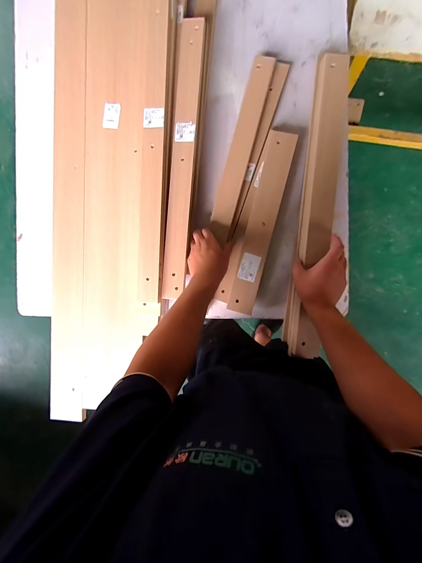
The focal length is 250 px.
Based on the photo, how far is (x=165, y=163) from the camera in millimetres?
536

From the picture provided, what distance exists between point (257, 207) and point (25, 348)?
1.612m

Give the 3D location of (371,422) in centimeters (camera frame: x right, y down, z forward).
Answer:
(22.0, 19.4, 33.8)

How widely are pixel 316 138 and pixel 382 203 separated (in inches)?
35.72

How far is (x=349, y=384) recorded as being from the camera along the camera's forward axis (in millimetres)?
366

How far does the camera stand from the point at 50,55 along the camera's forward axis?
2.105ft

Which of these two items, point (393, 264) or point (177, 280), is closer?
point (177, 280)

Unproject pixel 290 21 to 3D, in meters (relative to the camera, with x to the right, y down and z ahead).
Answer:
(0.183, -0.600, 0.567)

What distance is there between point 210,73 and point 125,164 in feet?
0.973

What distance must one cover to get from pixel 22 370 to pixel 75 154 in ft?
4.715

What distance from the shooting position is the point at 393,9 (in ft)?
1.900

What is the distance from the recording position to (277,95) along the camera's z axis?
56.1 centimetres

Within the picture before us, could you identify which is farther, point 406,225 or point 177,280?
point 406,225

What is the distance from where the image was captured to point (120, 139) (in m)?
0.609

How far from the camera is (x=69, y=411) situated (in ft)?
2.059

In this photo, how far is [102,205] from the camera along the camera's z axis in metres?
0.615

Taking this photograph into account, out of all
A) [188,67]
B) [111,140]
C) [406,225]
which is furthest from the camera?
[406,225]

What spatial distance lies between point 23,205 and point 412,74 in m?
1.664

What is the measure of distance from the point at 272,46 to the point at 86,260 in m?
0.680

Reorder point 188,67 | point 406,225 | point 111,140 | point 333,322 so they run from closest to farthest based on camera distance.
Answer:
point 333,322
point 188,67
point 111,140
point 406,225

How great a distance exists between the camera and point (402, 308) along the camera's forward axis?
112.7cm

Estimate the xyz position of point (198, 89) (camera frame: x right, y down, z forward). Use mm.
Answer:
(-28, -414, 530)

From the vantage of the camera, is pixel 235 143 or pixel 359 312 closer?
pixel 235 143
